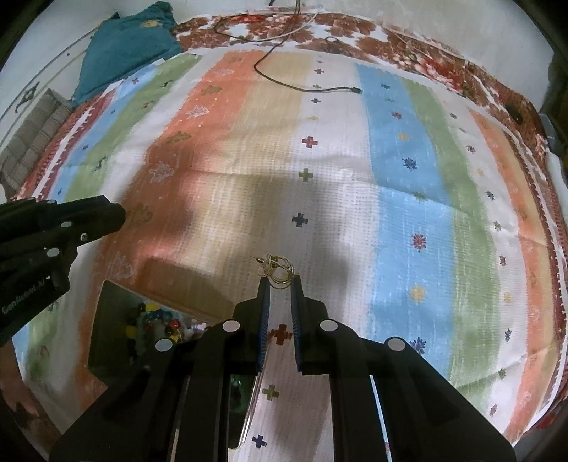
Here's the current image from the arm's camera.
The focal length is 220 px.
Prompt: Distance of the point at (300, 413) from the lens?
Response: From the viewpoint of this photo, the point at (300, 413) is 14.4cm away.

Prompt: Find the depth of the point at (152, 329).
Response: The photo places the point at (152, 329) at a depth of 16.5cm.

Prompt: Between the point at (250, 346) and the point at (424, 234), which is further from where the shot was taken?
Response: Comparing the point at (424, 234) with the point at (250, 346), the object at greater depth is the point at (424, 234).

